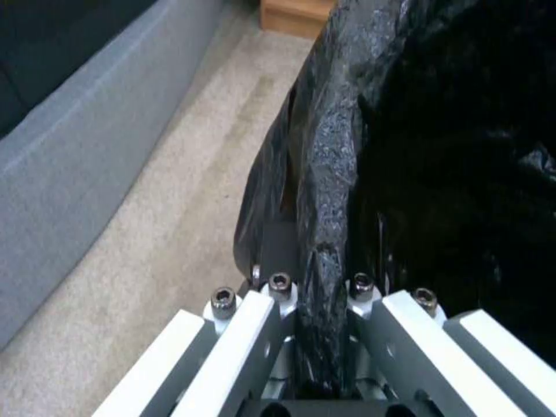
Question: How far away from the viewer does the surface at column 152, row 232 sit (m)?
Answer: approximately 0.538 m

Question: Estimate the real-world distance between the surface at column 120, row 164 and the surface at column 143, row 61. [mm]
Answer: approximately 162 mm

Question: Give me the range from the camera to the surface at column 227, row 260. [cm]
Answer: approximately 51.2 cm

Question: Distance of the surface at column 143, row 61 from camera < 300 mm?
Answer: no

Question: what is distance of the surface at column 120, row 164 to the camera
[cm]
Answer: approximately 54.6 cm

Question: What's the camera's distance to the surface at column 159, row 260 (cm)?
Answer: approximately 51.0 cm

